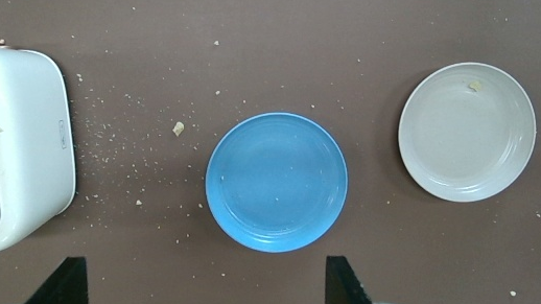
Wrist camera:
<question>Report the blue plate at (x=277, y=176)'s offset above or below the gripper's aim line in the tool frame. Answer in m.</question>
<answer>0.065 down</answer>
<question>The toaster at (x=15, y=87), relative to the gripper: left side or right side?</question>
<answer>left</answer>
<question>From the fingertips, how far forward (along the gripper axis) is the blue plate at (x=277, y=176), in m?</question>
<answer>0.409</answer>
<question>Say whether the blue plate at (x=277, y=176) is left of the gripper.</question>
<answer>No</answer>
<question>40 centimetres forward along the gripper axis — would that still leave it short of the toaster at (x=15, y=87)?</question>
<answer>No</answer>
